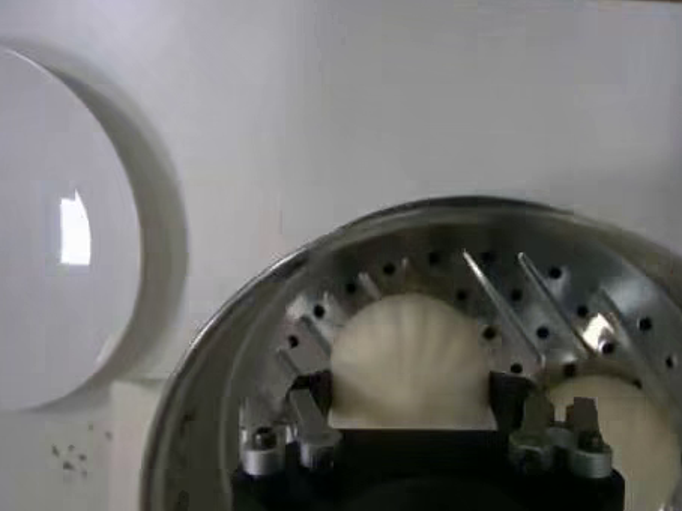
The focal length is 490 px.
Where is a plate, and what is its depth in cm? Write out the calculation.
Pixel: (15, 322)
Edge pixels: (21, 56), (21, 408)
Size in the image = 408 - 56 = 352 px
Actual size ≈ 30.8 cm
Distance = focal length × actual size / size in the image = 490 × 30.8 / 352 = 42.9 cm
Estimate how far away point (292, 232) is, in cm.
41.4
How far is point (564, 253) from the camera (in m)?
0.26
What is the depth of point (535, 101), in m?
0.38
